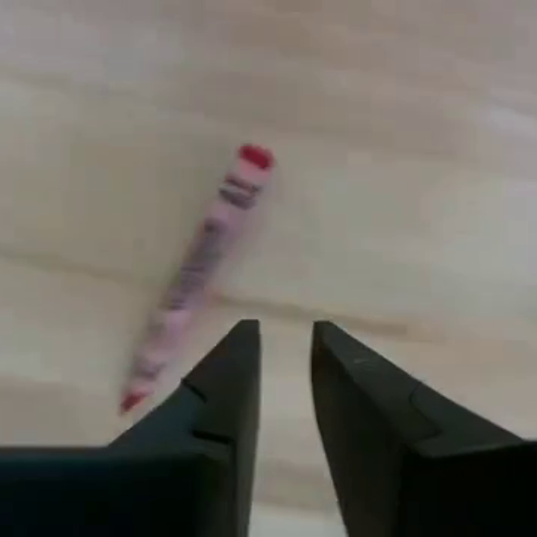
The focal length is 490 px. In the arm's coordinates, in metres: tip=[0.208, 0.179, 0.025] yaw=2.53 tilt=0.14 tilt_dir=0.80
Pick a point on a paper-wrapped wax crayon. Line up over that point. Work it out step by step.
Paper-wrapped wax crayon: at (196, 276)
Spot straight below the gripper: (289, 276)
Offset right in the picture ≈ -0.026 m
Offset up in the picture ≈ 0.000 m
Picture right, in the arm's axes = (cos(yaw), sin(yaw)) = (cos(2.53), sin(2.53)) = (-0.819, 0.574)
Picture up, in the arm's axes = (-sin(yaw), cos(yaw)) = (-0.574, -0.819)
Move = offset right × picture right + offset up × picture up = -0.026 × (-0.819, 0.574) + 0.000 × (-0.574, -0.819) = (0.021, -0.015) m
New position = tip + move = (0.208, 0.179) + (0.021, -0.015) = (0.229, 0.164) m
Distance to move = √(0.021² + (-0.015)²) = 0.026 m
Lined up to begin with (within 0.02 m)? 0.026 ≥ 0.02, so no
